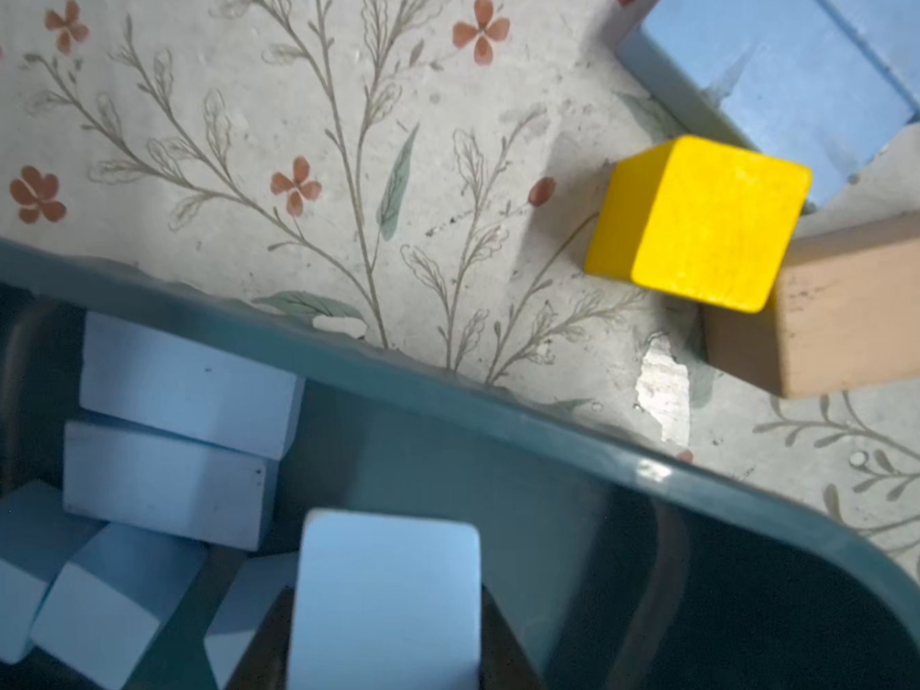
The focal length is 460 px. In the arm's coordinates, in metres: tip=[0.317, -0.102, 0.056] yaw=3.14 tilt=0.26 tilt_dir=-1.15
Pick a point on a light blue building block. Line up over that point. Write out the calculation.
Light blue building block: at (12, 547)
Going straight down, the gripper lands at: (412, 481)
Error right in the picture ≈ -0.107 m
Error up in the picture ≈ -0.008 m
Picture right, in the arm's axes = (cos(yaw), sin(yaw)) = (cos(3.14), sin(3.14)) = (-1.000, 0.002)
Picture up, in the arm's axes = (-sin(yaw), cos(yaw)) = (-0.002, -1.000)
Move = error right · picture right + error up · picture up = -0.107 · (-1.000, 0.002) + (-0.008) · (-0.002, -1.000) = (0.107, 0.008) m
Goal = tip + move = (0.317, -0.102) + (0.107, 0.008) = (0.424, -0.094) m
Length of the move = √(0.107² + 0.008²) = 0.107 m
Lined up already (within 0.02 m)? 0.107 ≥ 0.02, so no
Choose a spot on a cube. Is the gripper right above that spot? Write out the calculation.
Cube: at (704, 203)
Going straight down, the gripper lands at: (412, 481)
Error right in the picture ≈ 0.063 m
Error up in the picture ≈ 0.075 m
Picture right, in the arm's axes = (cos(yaw), sin(yaw)) = (cos(3.14), sin(3.14)) = (-1.000, 0.002)
Picture up, in the arm's axes = (-sin(yaw), cos(yaw)) = (-0.002, -1.000)
Move = error right · picture right + error up · picture up = 0.063 · (-1.000, 0.002) + 0.075 · (-0.002, -1.000) = (-0.063, -0.075) m
Goal = tip + move = (0.317, -0.102) + (-0.063, -0.075) = (0.254, -0.177) m
Length of the move = √((-0.063)² + (-0.075)²) = 0.098 m
Lined up (within 0.02 m)? 0.098 ≥ 0.02, so no
